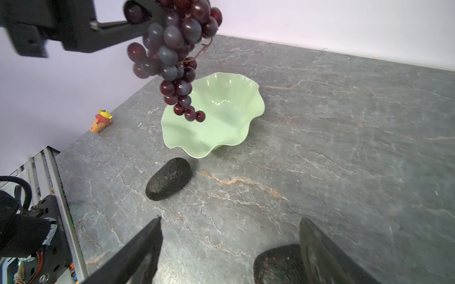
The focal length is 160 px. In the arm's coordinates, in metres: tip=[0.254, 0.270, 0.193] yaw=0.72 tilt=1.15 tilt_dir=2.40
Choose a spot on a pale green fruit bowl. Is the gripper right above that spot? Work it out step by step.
Pale green fruit bowl: pixel (225, 95)
Where the gripper would land: (258, 252)
Gap right in the picture ≈ -0.044 m
Gap up in the picture ≈ 0.312 m
Picture right, in the arm's axes = (cos(yaw), sin(yaw)) = (cos(0.72), sin(0.72)) = (0.752, 0.659)
Picture up, in the arm's axes = (-sin(yaw), cos(yaw)) = (-0.659, 0.752)
Move = gap right × picture right + gap up × picture up = -0.044 × (0.752, 0.659) + 0.312 × (-0.659, 0.752) = (-0.239, 0.206) m
Goal = tip + move = (0.254, 0.270) + (-0.239, 0.206) = (0.015, 0.476) m
Distance to move = √((-0.239)² + 0.206²) = 0.316 m
Lined up (within 0.02 m)? 0.316 ≥ 0.02, so no
